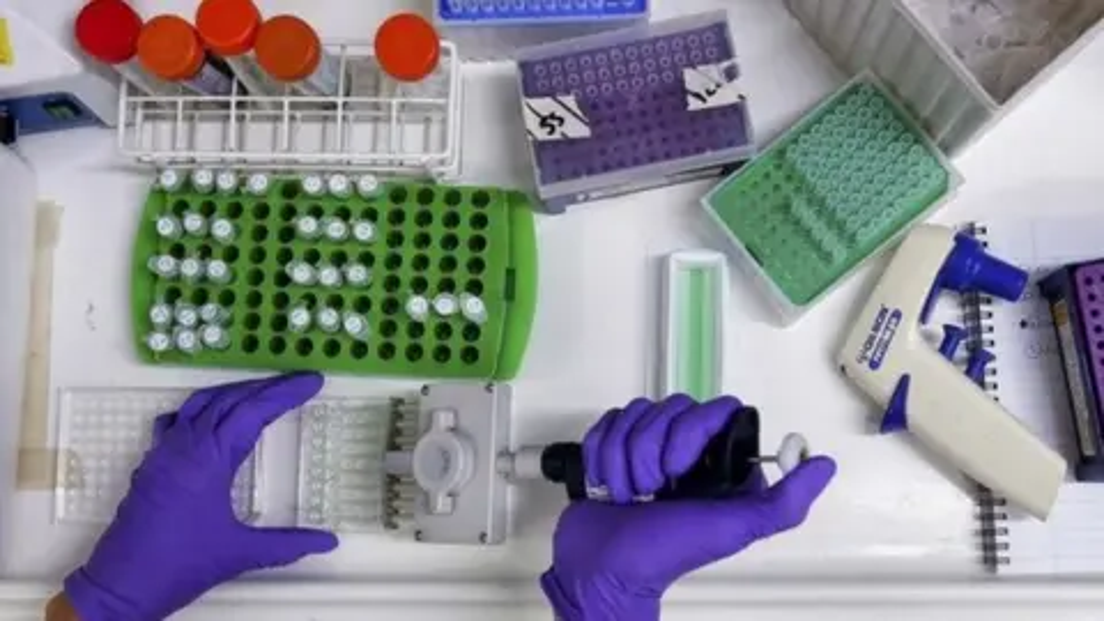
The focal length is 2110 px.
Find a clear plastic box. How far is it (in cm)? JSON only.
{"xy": [633, 109], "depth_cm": 117.9}
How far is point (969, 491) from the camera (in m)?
1.163
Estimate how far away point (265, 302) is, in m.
1.182
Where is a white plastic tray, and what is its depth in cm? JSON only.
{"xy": [307, 125], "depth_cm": 120.7}
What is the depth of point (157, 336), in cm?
117.5
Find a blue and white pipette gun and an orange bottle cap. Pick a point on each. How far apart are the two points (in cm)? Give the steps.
Blue and white pipette gun: pixel (939, 378), depth ≈ 114.0 cm
Orange bottle cap: pixel (408, 47), depth ≈ 113.1 cm
Difference in the image plane ≈ 33.8 cm
Depth difference = 114.0 − 113.1 = 0.9 cm
Straight-line distance = √(difference in the image plane² + depth difference²) = √(33.8² + 0.9²) = 33.8 cm
